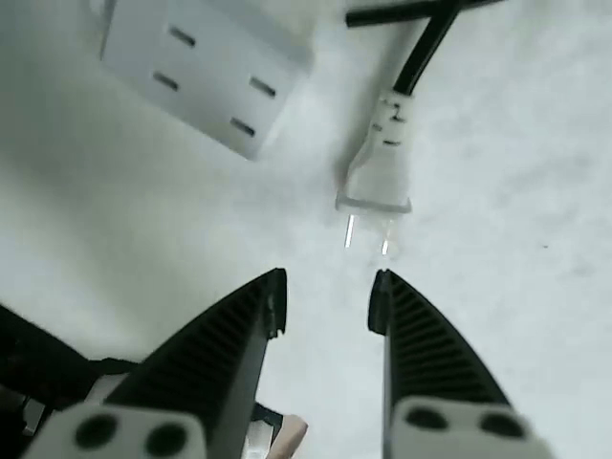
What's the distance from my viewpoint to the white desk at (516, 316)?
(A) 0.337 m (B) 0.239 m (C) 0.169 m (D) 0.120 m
(C)
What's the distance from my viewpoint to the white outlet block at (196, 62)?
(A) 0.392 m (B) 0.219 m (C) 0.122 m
(C)
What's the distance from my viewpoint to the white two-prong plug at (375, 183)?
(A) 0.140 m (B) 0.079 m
(A)
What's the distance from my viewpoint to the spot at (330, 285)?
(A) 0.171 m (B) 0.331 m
(A)
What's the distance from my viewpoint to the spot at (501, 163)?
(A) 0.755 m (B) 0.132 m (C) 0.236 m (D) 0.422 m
(B)
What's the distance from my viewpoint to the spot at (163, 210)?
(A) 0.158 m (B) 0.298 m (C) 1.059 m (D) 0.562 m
(A)
